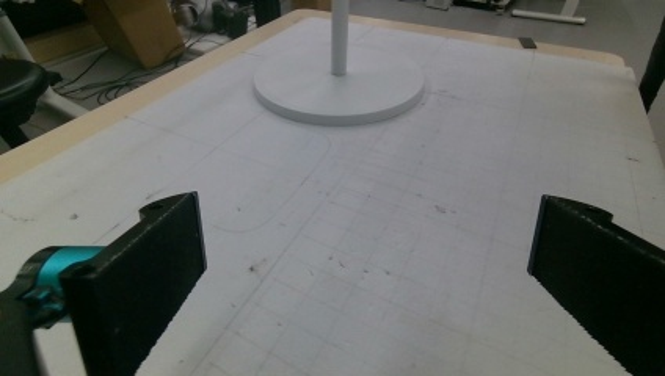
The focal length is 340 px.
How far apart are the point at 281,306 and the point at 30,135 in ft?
5.94

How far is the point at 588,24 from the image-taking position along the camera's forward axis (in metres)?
2.47

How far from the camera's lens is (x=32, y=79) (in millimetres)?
936

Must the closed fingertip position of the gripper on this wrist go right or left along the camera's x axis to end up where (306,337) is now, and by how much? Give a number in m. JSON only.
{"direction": "left", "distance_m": 0.024}

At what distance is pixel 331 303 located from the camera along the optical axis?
0.21 m

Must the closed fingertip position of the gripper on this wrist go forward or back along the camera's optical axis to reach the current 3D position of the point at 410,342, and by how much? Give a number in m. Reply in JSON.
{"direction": "forward", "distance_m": 0.077}

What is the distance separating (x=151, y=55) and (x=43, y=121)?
648 millimetres

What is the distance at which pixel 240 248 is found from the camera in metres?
0.24

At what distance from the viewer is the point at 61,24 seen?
79.64 inches

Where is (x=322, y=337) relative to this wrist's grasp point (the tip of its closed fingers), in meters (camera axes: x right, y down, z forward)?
(-0.015, 0.077, 0.079)

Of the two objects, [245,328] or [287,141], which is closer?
[245,328]

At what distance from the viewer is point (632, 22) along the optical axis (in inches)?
98.02

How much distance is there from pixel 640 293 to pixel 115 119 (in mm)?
437

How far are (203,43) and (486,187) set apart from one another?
7.426ft

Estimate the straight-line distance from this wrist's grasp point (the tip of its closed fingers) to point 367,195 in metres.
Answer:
0.17

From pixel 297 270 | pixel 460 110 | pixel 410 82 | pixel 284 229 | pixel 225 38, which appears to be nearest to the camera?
pixel 297 270

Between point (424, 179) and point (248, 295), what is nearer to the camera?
point (248, 295)

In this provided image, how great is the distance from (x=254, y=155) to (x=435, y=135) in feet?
0.59

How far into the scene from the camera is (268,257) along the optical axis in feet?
0.76

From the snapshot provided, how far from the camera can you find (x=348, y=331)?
19.5 centimetres

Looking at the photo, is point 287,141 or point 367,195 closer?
point 367,195

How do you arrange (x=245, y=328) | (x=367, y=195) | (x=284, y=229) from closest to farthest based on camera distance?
(x=245, y=328)
(x=284, y=229)
(x=367, y=195)

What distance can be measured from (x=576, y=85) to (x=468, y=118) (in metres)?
0.18

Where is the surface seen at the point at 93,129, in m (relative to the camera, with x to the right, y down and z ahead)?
(-0.255, -0.063, 0.359)

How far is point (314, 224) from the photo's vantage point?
25.5 centimetres

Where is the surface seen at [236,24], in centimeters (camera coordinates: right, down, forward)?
(-60.5, -102.8, 212.1)

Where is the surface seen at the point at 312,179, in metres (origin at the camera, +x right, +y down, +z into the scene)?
(-0.017, -0.008, 0.293)
